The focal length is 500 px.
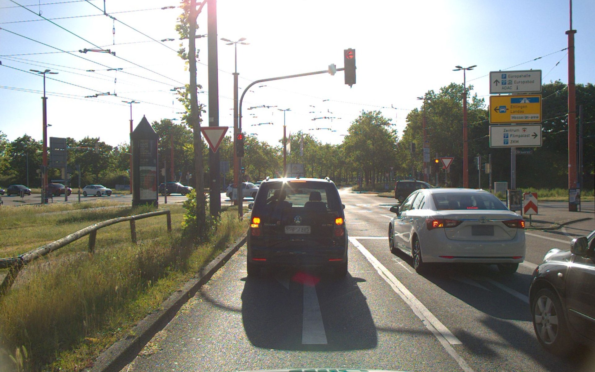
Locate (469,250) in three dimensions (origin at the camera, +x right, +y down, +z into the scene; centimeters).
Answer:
(270, 105, 808)

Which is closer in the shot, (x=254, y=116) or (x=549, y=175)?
(x=254, y=116)

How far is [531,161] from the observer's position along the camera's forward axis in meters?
66.8

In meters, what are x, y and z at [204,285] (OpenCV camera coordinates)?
(-1.44, 1.43, 7.31)

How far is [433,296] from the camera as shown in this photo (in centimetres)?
692

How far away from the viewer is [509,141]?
2237cm

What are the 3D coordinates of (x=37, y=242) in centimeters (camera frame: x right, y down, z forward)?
(-668, 143, 1258)

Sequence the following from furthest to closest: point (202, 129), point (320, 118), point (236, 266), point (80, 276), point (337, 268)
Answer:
point (320, 118)
point (202, 129)
point (236, 266)
point (337, 268)
point (80, 276)

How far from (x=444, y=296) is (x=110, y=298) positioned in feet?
14.3

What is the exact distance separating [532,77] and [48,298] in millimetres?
22091

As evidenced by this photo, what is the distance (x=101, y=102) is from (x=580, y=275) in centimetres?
2376

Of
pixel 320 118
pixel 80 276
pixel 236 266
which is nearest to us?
pixel 80 276

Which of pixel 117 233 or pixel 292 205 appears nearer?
pixel 292 205

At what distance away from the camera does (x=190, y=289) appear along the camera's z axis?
6742mm

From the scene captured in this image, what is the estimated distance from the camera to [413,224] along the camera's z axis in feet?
31.0

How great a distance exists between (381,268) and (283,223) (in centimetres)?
229

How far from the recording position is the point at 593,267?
167 inches

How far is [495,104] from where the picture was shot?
22.4 metres

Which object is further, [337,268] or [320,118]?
[320,118]

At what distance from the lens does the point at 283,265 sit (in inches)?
321

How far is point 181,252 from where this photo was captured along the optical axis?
31.5 ft

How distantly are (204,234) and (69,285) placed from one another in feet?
23.2

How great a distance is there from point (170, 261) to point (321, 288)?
2.74 metres
